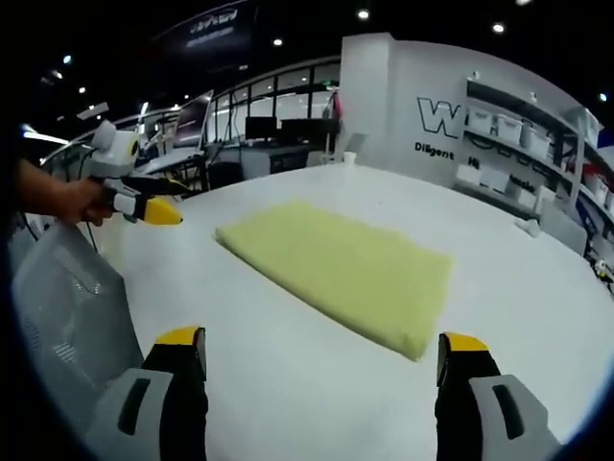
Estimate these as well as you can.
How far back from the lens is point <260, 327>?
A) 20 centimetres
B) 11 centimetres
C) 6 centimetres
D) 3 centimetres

A)

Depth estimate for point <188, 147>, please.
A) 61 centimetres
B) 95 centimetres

A)

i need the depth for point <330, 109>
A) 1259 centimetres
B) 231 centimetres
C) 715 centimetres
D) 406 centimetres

B)

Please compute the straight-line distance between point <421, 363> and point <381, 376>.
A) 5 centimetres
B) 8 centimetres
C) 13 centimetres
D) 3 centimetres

A)

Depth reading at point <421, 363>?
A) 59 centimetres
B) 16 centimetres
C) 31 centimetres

B)

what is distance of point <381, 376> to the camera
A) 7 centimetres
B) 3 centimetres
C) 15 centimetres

C)

